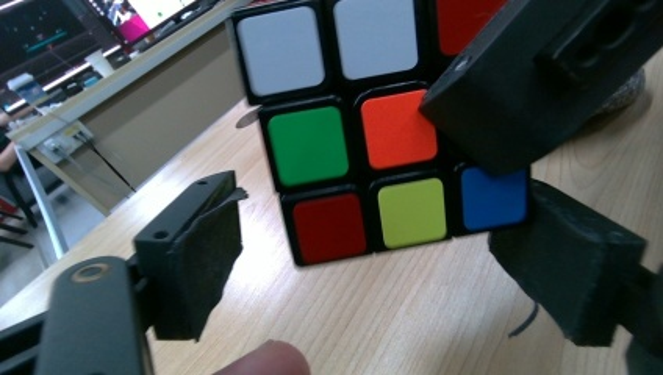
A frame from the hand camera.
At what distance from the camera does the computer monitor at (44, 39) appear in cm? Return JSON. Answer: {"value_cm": 151.9}
